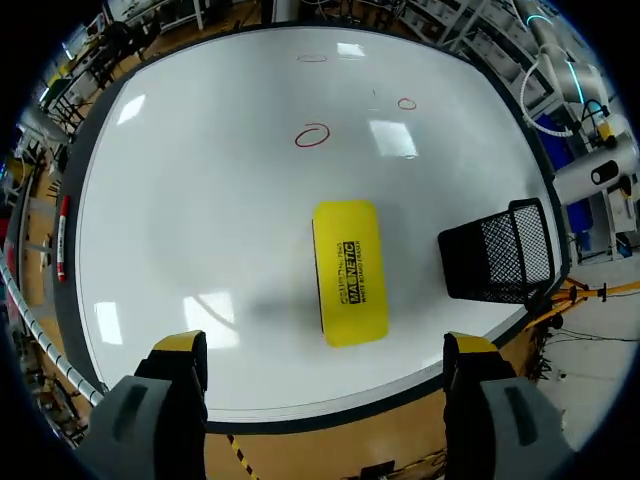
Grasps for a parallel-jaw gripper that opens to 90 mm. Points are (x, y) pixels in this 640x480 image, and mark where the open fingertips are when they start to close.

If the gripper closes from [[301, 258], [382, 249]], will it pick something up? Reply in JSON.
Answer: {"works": true}

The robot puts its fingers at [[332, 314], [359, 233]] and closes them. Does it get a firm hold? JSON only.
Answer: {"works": false, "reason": "too_narrow"}

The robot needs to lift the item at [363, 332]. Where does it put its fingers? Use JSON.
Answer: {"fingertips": [[302, 277], [385, 268]]}

